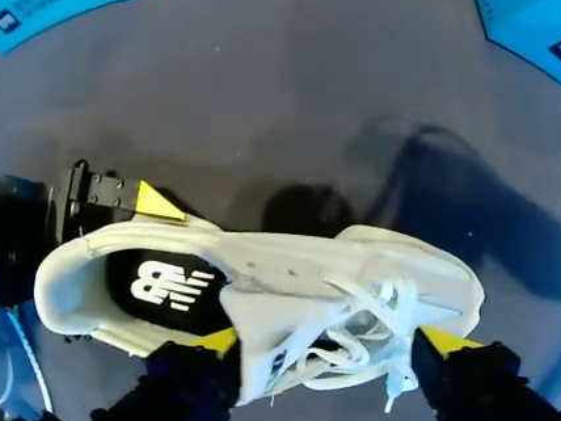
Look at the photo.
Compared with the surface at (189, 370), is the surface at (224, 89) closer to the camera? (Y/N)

N

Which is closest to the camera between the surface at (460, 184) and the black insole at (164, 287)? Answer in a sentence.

The black insole at (164, 287) is in front.

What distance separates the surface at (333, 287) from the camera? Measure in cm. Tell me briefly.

12.5 centimeters or so.

